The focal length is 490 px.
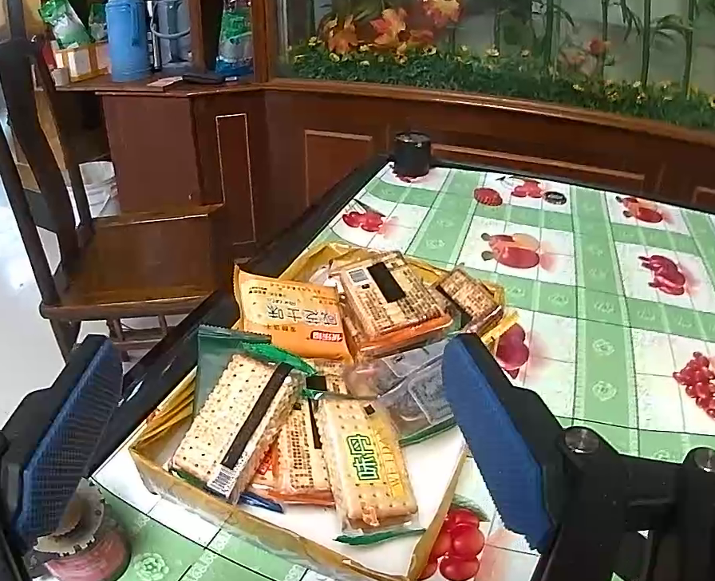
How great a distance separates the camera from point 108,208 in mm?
1677

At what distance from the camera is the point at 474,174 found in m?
0.756

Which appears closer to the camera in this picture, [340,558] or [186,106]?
[340,558]

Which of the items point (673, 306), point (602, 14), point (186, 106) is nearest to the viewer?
point (673, 306)

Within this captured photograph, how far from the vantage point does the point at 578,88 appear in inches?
48.59

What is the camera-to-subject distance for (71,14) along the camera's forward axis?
4.773 ft

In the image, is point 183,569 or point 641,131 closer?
point 183,569

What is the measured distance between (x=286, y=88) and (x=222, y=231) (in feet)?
1.894

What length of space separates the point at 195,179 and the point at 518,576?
4.979 feet

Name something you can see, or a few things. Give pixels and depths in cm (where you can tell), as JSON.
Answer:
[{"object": "wooden chair", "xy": [113, 235], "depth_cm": 109.0}, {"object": "yellow tray", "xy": [384, 569]}, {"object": "orange packet", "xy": [292, 315], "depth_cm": 37.4}]

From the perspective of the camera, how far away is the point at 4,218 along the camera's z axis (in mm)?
2101

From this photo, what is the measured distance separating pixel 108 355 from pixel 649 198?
32.26 inches

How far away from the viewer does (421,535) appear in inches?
10.67

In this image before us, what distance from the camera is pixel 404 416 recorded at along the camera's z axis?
305 mm

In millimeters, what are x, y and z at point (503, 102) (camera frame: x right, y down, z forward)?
(423, -506, 1269)

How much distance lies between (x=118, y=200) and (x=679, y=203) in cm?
176.0

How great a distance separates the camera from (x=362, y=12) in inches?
51.10

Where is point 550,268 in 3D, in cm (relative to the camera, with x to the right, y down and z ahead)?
(22.1, -1.8, 53.5)
